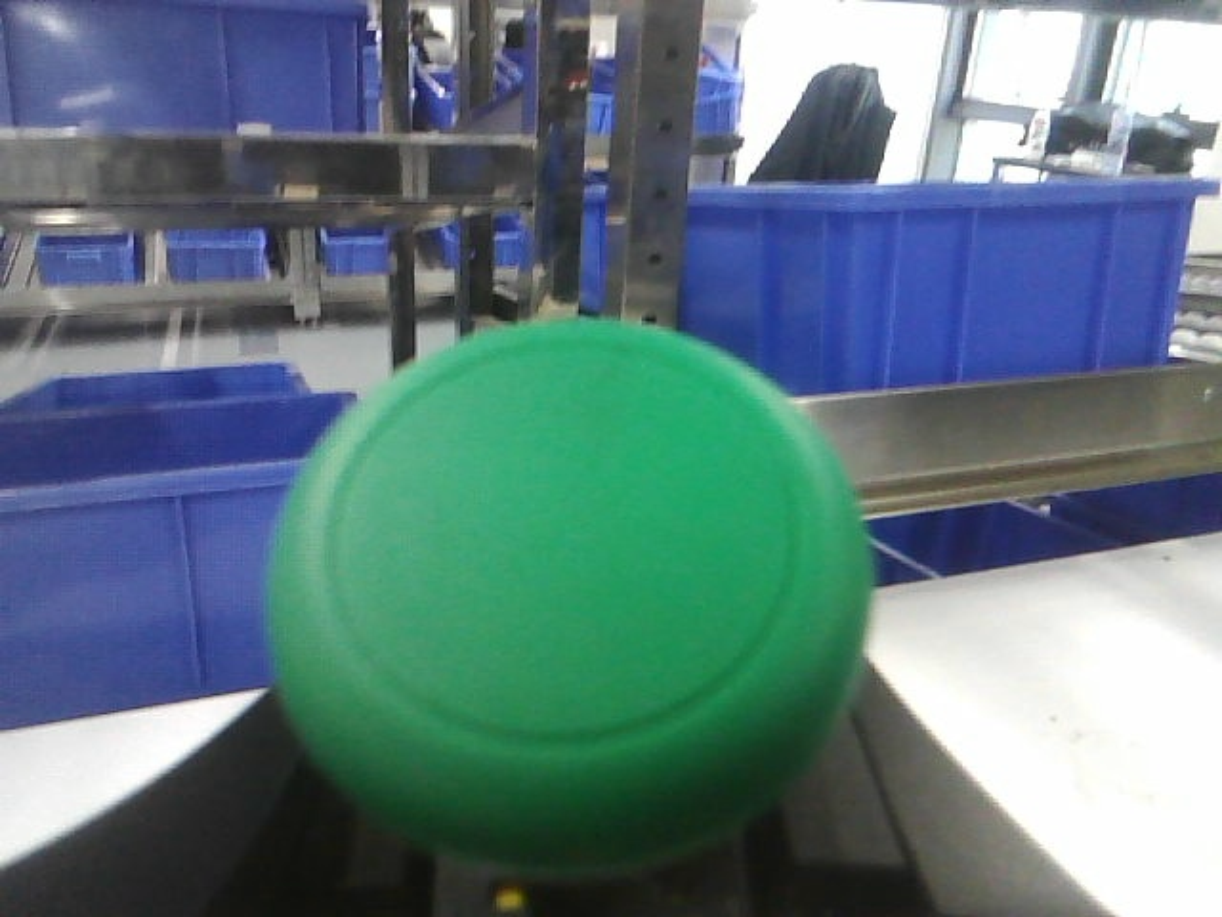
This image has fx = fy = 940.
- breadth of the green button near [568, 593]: 5 centimetres
